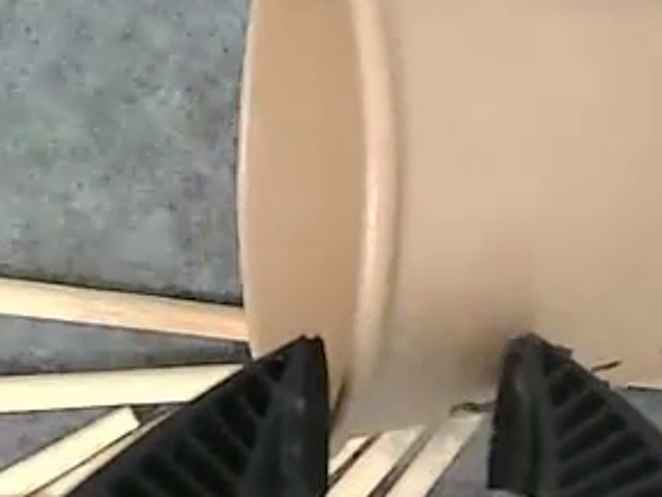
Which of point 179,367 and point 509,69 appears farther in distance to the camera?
point 179,367

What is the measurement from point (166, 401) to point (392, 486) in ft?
0.137

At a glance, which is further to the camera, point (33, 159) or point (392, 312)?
point (33, 159)

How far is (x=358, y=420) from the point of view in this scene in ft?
0.446

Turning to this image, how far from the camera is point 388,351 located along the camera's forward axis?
0.126 metres

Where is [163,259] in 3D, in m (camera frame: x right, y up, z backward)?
(-0.028, -0.002, -0.174)

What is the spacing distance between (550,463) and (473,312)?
0.027m

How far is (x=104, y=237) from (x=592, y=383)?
0.089 meters

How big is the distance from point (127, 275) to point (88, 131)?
0.080 feet

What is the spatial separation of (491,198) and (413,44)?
0.021 m

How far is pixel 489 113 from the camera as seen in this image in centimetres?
12.2

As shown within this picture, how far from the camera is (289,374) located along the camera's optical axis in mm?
125

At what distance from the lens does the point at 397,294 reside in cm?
12.2

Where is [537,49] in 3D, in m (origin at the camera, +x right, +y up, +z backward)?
(0.026, 0.025, -0.127)

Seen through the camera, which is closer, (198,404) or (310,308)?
(198,404)

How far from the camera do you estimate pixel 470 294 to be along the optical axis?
0.414 feet

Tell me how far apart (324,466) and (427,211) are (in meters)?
0.035

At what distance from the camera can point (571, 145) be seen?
12.9 cm

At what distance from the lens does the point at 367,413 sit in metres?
0.135

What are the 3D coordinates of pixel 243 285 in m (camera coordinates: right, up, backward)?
(-0.014, -0.006, -0.170)

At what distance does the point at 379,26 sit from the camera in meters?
0.116
